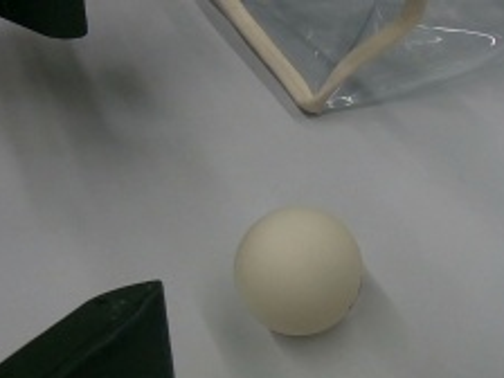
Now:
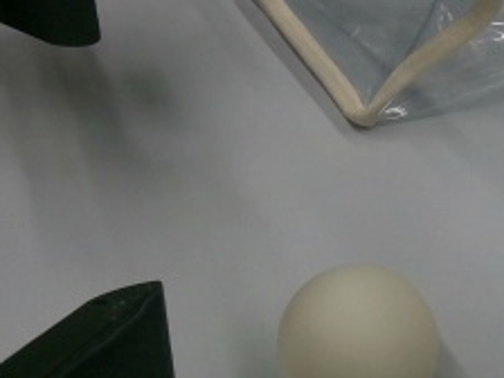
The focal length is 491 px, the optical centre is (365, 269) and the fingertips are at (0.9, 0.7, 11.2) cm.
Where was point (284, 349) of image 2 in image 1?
[239, 277]
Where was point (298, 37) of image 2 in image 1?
[257, 39]
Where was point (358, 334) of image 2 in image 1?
[295, 256]
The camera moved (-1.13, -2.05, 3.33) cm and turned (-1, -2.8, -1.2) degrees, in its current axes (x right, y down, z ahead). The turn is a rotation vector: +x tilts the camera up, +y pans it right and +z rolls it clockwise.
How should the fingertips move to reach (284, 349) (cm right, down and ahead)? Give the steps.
Same point in image 1: (239, 277)
Lens distortion: small
With the camera's turn undone = (239, 277) rotated by (1, 2.8, 1.2) degrees = (264, 266)
Parallax in y = 266 − 349 = -83 px
Pixels from centre = 266 − 269 = -3 px
Depth = (focal length × move down − pixels from centre × move ahead) / parallax = (491 × (-2.05) − (-3) × 3.33) / (-83) = (-1006.55 − (-9.99)) / (-83) = -996.56 / (-83) = 12.0 cm
Right of the camera = (x − centre x) × depth / focal length = (284 − 365) × 12.0 / 491 = -2.0 cm
Down from the camera = (y − centre y) × depth / focal length = (349 − 269) × 12.0 / 491 = 2.0 cm
From the fingertips = (right, down, depth) − fingertips = (-2.0, 2.0, 12.0) − (0.9, 0.7, 11.2) = (-2.9, 1.3, 0.8) cm
Would closing now pinch that exact spot? maybe
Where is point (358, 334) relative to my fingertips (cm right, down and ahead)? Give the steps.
Same point in image 1: (295, 256)
Lens distortion: small
With the camera's turn undone = (295, 256) rotated by (1, 2.8, 1.2) degrees = (320, 246)
Parallax in y = 246 − 334 = -88 px
Pixels from centre = 246 − 269 = -23 px
Depth = (focal length × move down − pixels from centre × move ahead) / parallax = (491 × (-2.05) − (-23) × 3.33) / (-88) = (-1006.55 − (-76.59)) / (-88) = -929.96 / (-88) = 10.6 cm
Right of the camera = (x − centre x) × depth / focal length = (358 − 365) × 10.6 / 491 = -0.2 cm
Down from the camera = (y − centre y) × depth / focal length = (334 − 269) × 10.6 / 491 = 1.4 cm
From the fingertips = (right, down, depth) − fingertips = (-0.2, 1.4, 10.6) − (0.9, 0.7, 11.2) = (-1.1, 0.7, -0.6) cm
Would closing now pinch that exact spot? yes
